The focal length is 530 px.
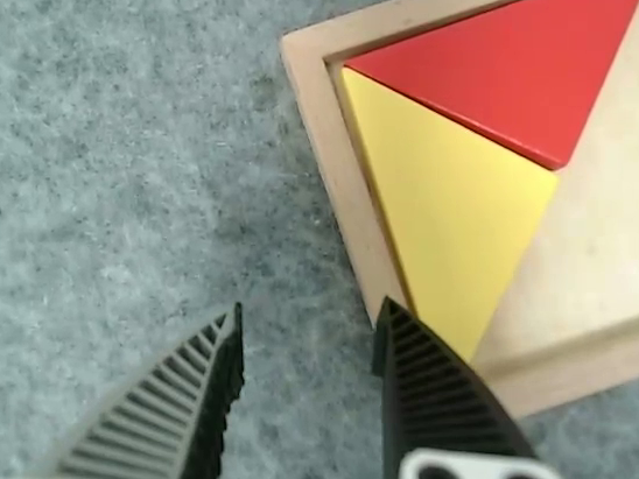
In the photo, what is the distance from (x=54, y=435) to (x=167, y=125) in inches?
3.52

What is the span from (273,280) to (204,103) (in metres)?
0.053

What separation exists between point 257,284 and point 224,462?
0.048m

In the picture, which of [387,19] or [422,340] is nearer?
[422,340]

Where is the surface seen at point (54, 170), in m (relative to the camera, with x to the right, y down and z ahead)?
(-0.074, -0.019, 0.145)

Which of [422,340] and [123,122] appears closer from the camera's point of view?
[422,340]

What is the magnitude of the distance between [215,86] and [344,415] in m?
0.096

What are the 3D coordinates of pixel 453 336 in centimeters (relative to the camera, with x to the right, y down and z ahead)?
(3.5, 2.5, 13.8)

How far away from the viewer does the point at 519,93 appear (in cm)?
14.2

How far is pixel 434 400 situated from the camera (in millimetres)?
93

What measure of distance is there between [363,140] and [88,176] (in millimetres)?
76

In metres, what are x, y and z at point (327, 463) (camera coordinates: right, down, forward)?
(0.002, 0.059, 0.140)

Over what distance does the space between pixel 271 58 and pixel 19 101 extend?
7.2cm

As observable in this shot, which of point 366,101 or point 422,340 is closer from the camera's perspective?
point 422,340

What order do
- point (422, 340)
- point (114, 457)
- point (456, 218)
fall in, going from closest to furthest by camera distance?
point (114, 457), point (422, 340), point (456, 218)

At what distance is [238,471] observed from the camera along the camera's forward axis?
0.140 m

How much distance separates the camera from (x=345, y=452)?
5.53 inches

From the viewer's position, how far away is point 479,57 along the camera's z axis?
143mm

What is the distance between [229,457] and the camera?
5.52 inches

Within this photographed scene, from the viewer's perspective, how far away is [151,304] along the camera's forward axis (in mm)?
142

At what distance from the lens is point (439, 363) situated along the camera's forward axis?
0.341 ft

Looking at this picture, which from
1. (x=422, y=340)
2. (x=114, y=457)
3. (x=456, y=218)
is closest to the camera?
(x=114, y=457)

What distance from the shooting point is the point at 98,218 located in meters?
0.144
